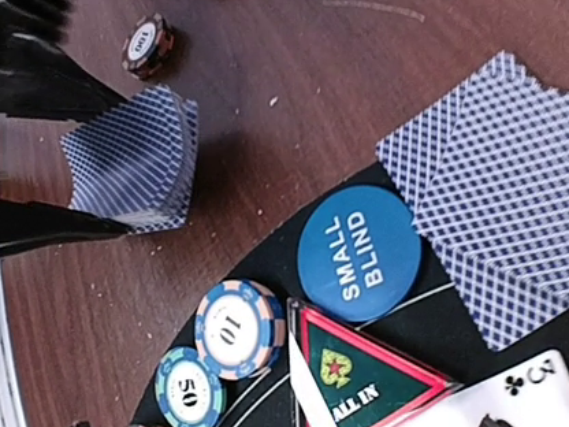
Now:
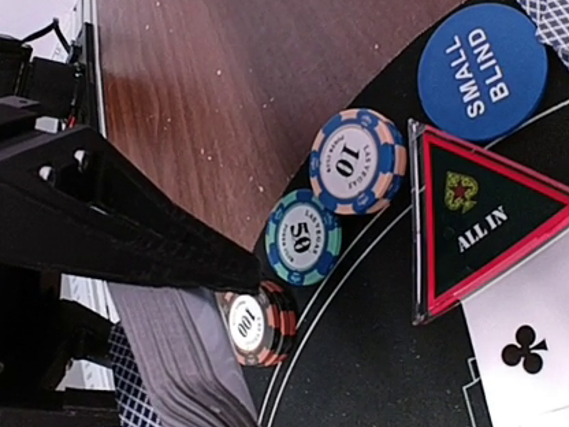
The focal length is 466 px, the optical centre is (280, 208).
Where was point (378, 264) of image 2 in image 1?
[261, 423]
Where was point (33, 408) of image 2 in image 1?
moved
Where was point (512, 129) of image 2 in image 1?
[385, 313]
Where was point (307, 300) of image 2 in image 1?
out of view
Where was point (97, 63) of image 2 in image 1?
out of view
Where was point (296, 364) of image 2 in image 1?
out of view
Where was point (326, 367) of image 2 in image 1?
out of view
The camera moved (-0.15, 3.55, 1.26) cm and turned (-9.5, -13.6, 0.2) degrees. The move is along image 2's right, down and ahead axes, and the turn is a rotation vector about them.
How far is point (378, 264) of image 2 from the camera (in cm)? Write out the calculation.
Same point in image 1: (261, 423)
Lens distortion: too large to triangulate
Depth by eye ≈ 16.8 cm
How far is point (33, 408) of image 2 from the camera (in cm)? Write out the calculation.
Same point in image 1: it moved, so can't triangulate
Depth by eye ≈ 11.7 cm
